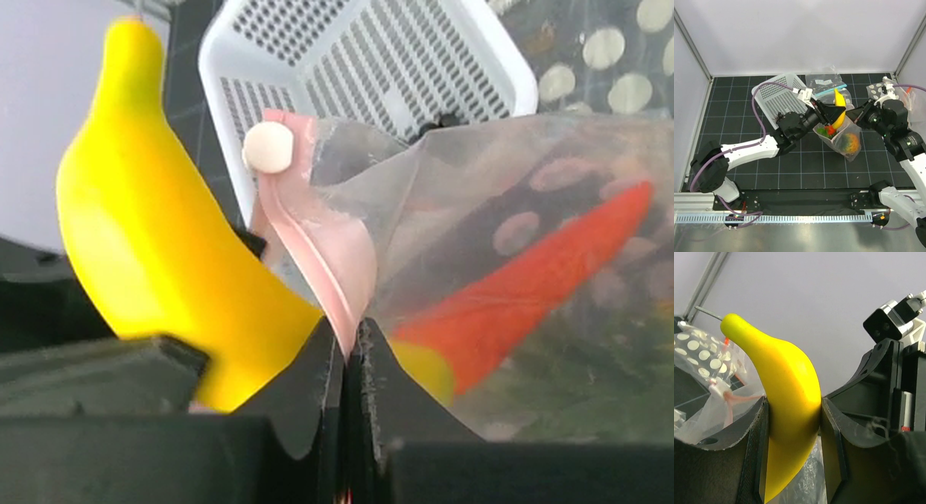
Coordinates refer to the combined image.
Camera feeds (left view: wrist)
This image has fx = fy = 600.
Looking at this photo, would you say point (33,35) is nearer to the camera than point (163,237)?
=> nope
Tell me the distance from the viewpoint to point (64,164). (in m)
=> approximately 0.137 m
Estimate the true distance between point (19,127) and point (308,192). (in m)
=> approximately 0.794 m
What's the distance to point (285,155) from the camera position, in m?
=> approximately 0.156 m
What's the 3D distance point (33,35) to point (568,88), in m?
=> approximately 0.729 m
Hey, which is nearer the camera, point (308,192) or point (19,127)?
=> point (308,192)
depth of point (568,88)
(in m)
=> approximately 0.436 m
